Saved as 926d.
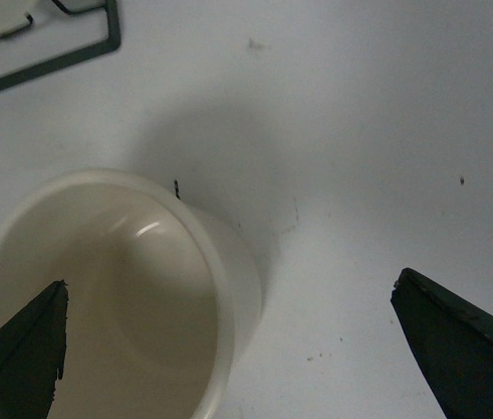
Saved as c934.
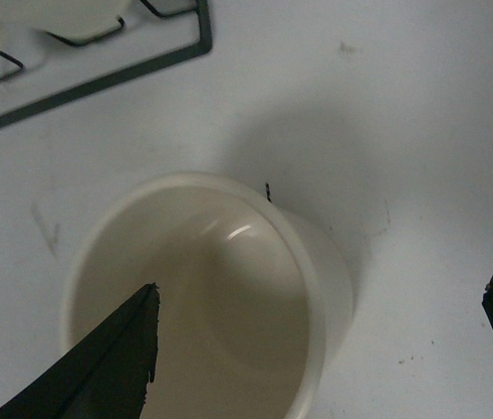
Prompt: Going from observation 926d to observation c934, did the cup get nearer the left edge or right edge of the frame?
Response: right edge

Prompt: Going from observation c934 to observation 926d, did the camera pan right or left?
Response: right

